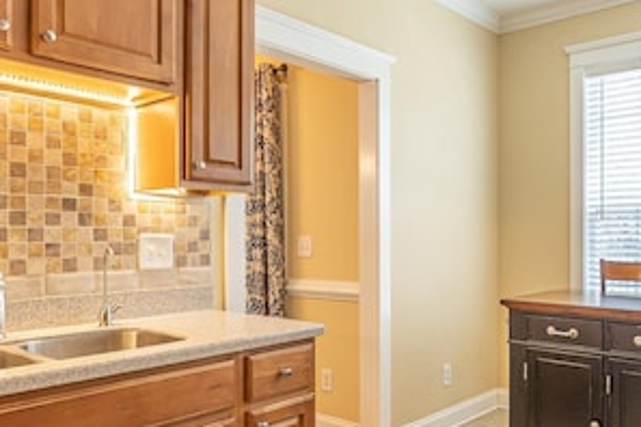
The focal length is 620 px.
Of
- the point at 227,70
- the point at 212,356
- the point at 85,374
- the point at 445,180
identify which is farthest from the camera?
the point at 445,180

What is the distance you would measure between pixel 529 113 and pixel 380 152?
4.54 ft

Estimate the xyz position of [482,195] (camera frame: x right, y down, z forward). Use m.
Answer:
(1.10, -0.12, 4.06)

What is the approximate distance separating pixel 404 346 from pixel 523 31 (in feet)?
7.51

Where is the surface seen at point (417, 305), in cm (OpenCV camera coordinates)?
(57, 53, 350)

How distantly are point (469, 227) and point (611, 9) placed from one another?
5.26 ft

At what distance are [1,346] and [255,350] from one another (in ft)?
2.25

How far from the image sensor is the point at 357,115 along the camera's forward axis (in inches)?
139

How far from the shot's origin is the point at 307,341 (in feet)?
6.73

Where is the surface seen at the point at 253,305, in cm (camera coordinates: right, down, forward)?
(-38, 57, 385)

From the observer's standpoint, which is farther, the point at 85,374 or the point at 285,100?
the point at 285,100

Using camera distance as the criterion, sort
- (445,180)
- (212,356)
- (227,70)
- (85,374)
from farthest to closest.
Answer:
(445,180), (227,70), (212,356), (85,374)

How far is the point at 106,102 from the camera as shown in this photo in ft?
7.45

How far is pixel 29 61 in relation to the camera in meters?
1.82

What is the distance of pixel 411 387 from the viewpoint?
3.45 metres

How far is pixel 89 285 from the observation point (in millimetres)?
2231

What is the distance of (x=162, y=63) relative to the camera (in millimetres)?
2066

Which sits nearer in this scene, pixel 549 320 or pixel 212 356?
pixel 212 356

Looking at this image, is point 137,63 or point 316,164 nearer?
point 137,63

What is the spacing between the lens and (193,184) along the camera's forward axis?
215 centimetres

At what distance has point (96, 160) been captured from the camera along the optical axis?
2.27m

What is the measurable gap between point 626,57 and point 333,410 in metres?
2.76

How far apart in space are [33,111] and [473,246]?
2691 mm
